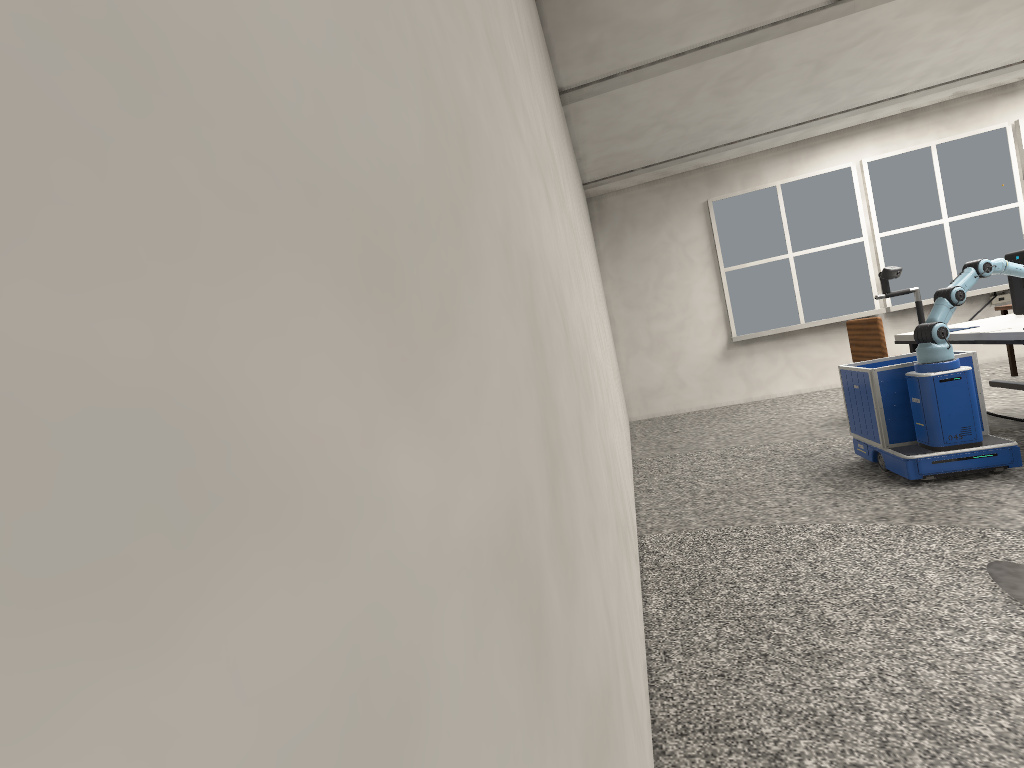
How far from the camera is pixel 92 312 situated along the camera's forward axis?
0.424 feet

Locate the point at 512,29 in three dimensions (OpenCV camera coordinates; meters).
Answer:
(0.001, -0.958, 1.339)

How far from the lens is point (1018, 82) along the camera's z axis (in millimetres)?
5856

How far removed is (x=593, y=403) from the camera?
1635 mm

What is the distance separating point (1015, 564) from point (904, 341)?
2687 mm

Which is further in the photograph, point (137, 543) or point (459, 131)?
point (459, 131)

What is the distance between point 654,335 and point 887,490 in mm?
4329

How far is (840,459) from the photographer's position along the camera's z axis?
3587 millimetres

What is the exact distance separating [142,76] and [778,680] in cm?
198.8

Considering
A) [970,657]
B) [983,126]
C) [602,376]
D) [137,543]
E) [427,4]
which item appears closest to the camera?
[137,543]

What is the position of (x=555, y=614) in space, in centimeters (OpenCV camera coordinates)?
(5.0, 26.3, 56.6)

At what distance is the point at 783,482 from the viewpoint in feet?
10.981

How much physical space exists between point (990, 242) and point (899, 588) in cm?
643.3

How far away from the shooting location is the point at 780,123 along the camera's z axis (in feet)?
18.670

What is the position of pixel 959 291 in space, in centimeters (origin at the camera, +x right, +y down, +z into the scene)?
(252.6, -52.2, 279.5)

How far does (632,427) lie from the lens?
21.779 ft

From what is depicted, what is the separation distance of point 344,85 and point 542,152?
1361mm

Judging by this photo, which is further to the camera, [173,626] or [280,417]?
[280,417]

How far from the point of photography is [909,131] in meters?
6.132

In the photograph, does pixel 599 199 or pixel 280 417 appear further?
pixel 599 199

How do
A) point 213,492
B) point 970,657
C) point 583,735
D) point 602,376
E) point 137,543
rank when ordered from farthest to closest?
point 602,376 > point 970,657 > point 583,735 > point 213,492 > point 137,543

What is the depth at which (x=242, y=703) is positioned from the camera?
151 mm

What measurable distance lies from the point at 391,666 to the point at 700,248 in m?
7.320
